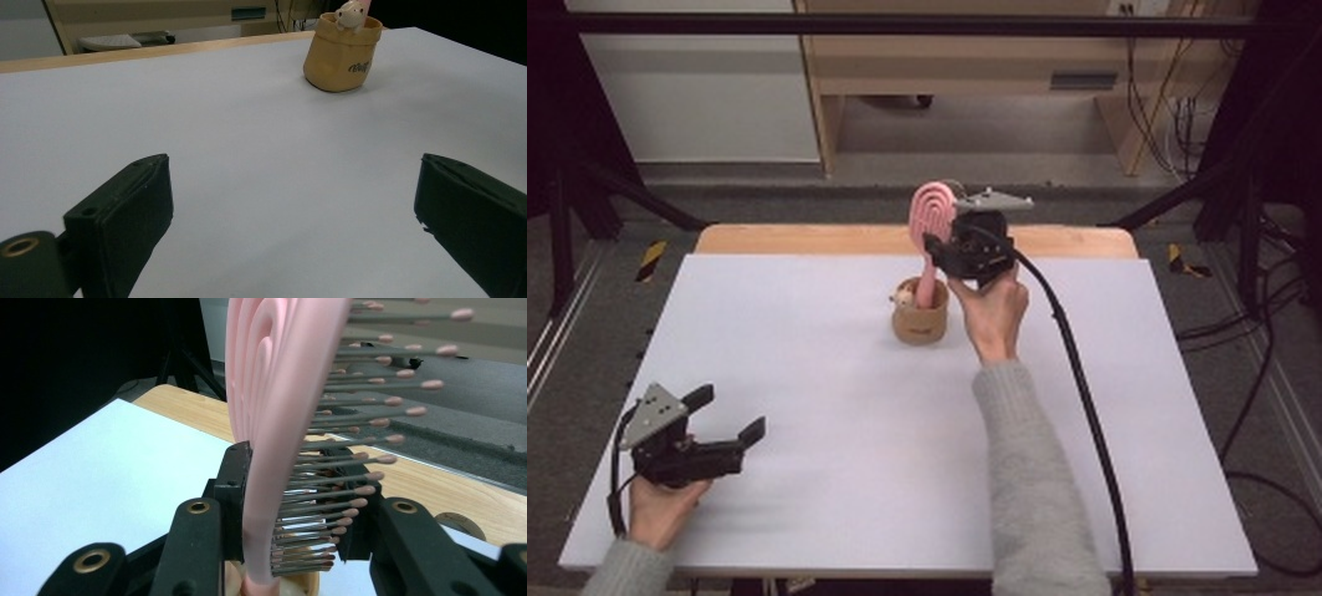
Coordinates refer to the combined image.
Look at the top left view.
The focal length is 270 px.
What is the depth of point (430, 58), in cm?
47.4
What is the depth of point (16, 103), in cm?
25.8
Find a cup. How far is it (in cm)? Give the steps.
Location: (341, 55)
Opposite edges: (314, 35), (373, 54)
Span in pixels = √((373 − 314)² + (54 − 35)²) = 62 px
True span ≈ 7.5 cm
Depth = focal length × true span / span in pixels = 270 × 7.5 / 62 = 32.7 cm
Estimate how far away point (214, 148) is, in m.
0.23
